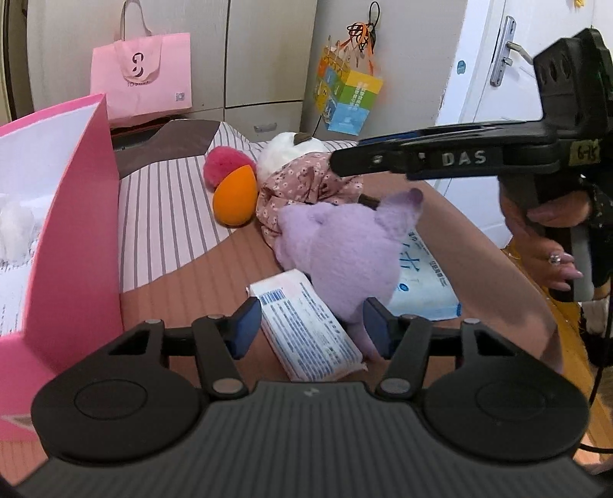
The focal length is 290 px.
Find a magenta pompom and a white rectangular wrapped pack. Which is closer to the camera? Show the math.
Magenta pompom: at (222, 165), depth ≈ 26.5 cm
White rectangular wrapped pack: at (307, 326), depth ≈ 16.4 cm
Comparison: 16.4 < 26.5
Answer: white rectangular wrapped pack
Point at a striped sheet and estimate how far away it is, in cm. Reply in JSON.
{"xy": [172, 215], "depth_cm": 25.1}
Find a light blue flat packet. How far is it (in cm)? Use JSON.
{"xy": [422, 276], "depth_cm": 21.2}
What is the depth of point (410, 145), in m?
0.13
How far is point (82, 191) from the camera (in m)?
0.12
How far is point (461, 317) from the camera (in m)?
0.21
